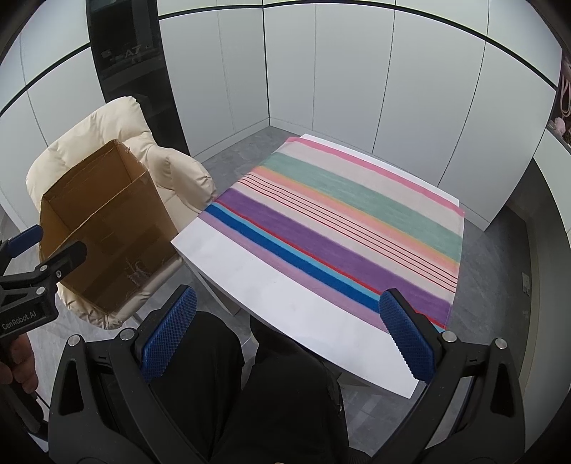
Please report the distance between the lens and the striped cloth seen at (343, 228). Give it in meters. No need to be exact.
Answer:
0.44 meters.
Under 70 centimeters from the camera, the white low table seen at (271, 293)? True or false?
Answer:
True.
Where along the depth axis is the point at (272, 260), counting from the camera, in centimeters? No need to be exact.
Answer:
40 centimeters.
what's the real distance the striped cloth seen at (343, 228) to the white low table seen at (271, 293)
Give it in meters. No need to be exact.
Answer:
0.19 meters.
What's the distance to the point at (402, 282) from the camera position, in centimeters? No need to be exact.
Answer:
36 centimeters.
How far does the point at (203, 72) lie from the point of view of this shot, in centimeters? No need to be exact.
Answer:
100 centimeters.
